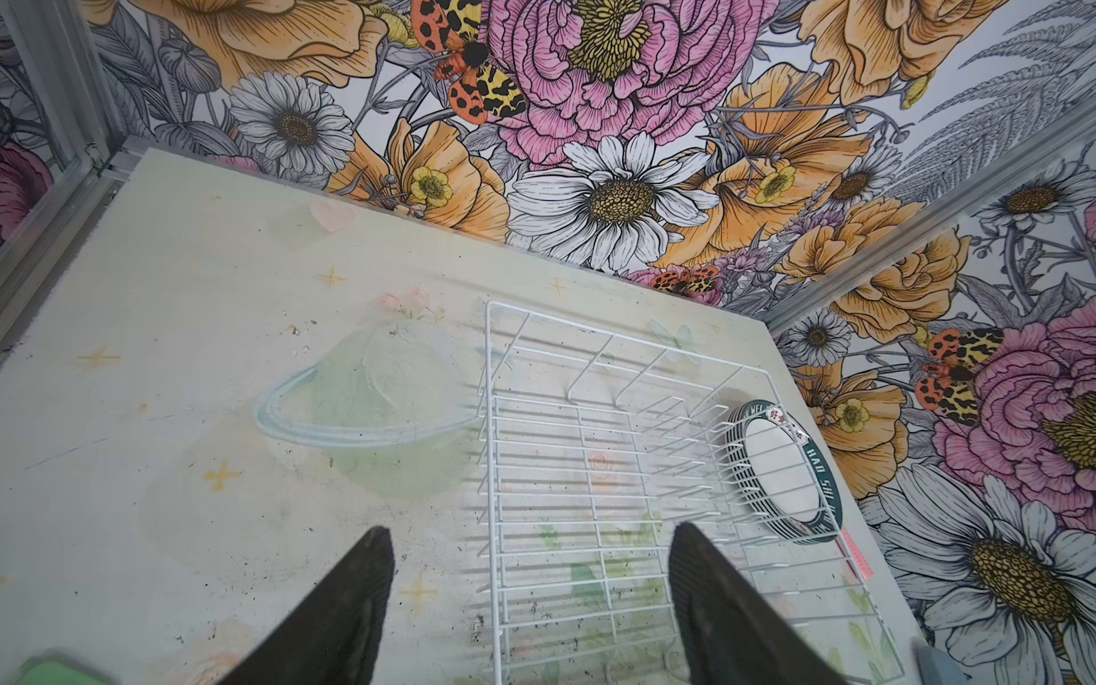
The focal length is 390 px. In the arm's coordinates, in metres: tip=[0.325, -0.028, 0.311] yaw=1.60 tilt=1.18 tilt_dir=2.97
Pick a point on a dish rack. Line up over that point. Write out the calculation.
Dish rack: pixel (611, 460)
Spot straight below the gripper: (366, 626)
Gap right in the image ≈ 0.257 m
Gap up in the image ≈ 0.167 m
Image right, in the arm's axes = (cos(yaw), sin(yaw)) = (cos(1.60), sin(1.60)) = (-0.029, 1.000)
Image up, in the arm's axes = (-sin(yaw), cos(yaw)) = (-1.000, -0.029)
Move = gap right × image right + gap up × image up = 0.257 × (-0.029, 1.000) + 0.167 × (-1.000, -0.029) = (-0.174, 0.252) m
Target = tip + move = (0.325, -0.028) + (-0.174, 0.252) = (0.151, 0.224) m
Distance to move = √((-0.174)² + 0.252²) = 0.306 m
Lined up to begin with (within 0.02 m)? 0.306 ≥ 0.02, so no
